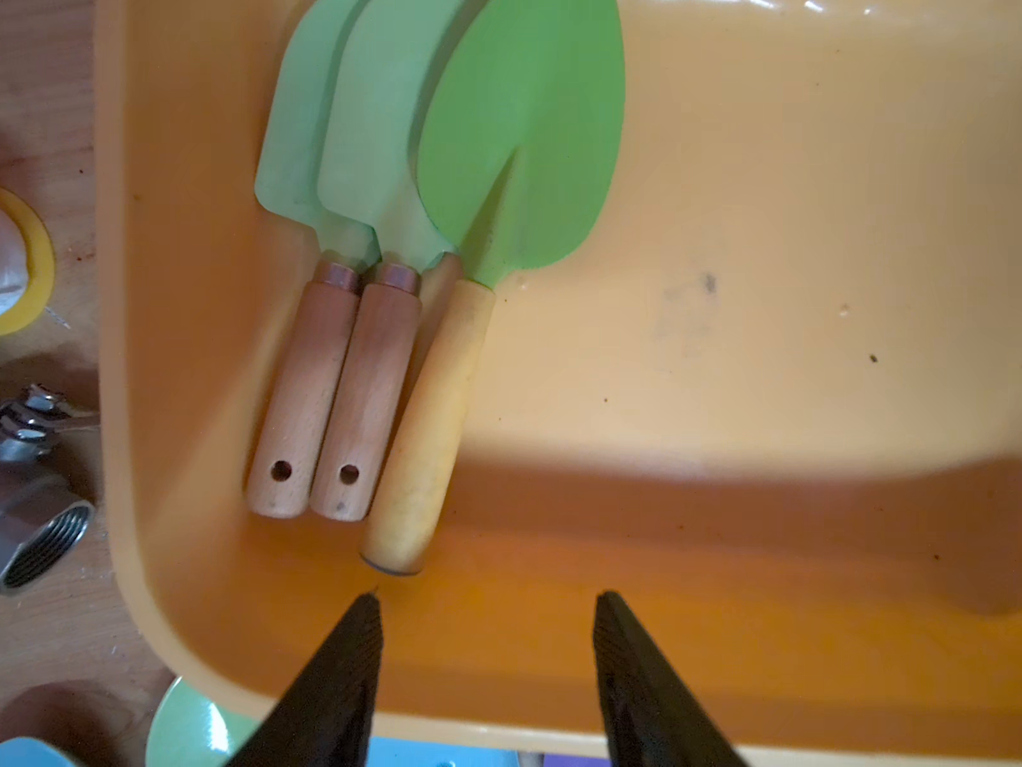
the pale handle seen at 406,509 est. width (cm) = 2.2
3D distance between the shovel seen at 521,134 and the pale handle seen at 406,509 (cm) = 13.0
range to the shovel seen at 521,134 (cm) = 15.4
